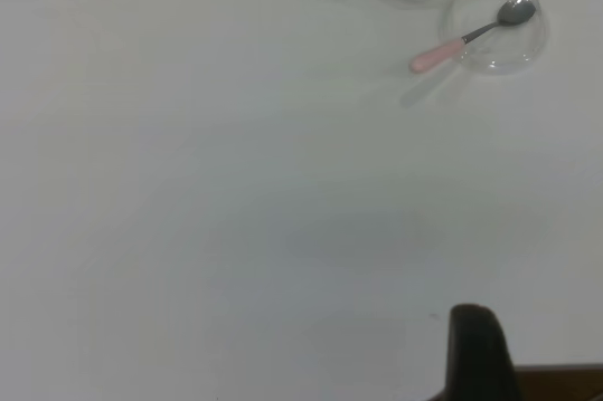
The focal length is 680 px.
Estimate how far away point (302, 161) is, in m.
0.526
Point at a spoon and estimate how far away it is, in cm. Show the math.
Pixel: (516, 12)
Endpoints: (410, 65), (533, 3)
Apparent span = sqrt((533 - 410)^2 + (65 - 3)^2) = 138 px
Real span ≈ 12.1 cm
Depth = focal length * real span / apparent span = 680 * 12.1 / 138 = 59.6 cm
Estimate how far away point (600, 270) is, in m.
0.484
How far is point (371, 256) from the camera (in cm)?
49.2
